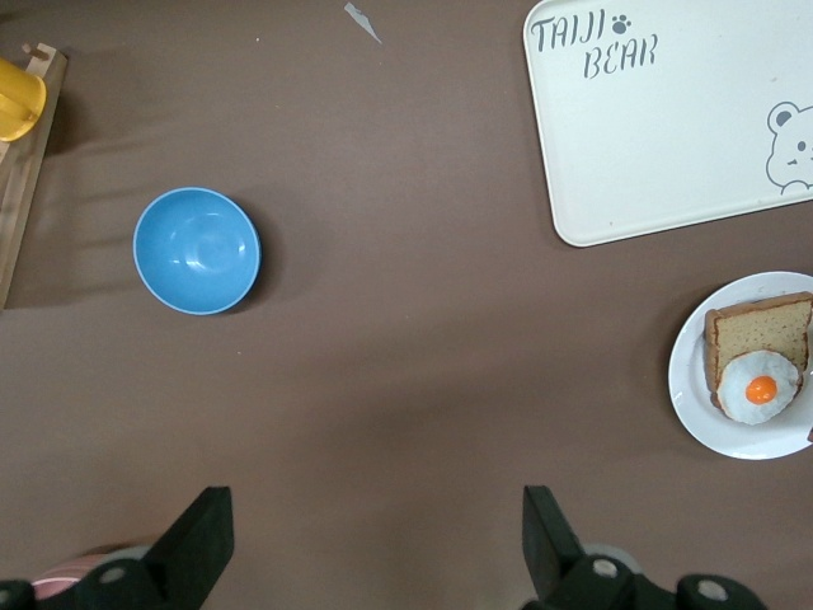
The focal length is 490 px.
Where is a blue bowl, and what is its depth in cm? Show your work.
Position in the image: (196, 244)
Edge pixels: (196, 187), (196, 314)
Apparent size = 314 − 187 = 127 px
True size ≈ 13.6 cm
Distance = focal length × true size / apparent size = 490 × 13.6 / 127 = 52.5 cm
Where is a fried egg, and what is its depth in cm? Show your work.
Position in the image: (760, 380)
Edge pixels: (727, 415), (784, 358)
Apparent size = √((784 − 727)² + (415 − 358)²) = 81 px
True size ≈ 8.8 cm
Distance = focal length × true size / apparent size = 490 × 8.8 / 81 = 53.2 cm
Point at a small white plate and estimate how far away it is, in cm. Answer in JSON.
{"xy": [780, 437], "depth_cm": 58.5}
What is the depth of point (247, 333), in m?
0.58
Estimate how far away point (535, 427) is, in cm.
60.1
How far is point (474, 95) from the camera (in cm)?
53.8
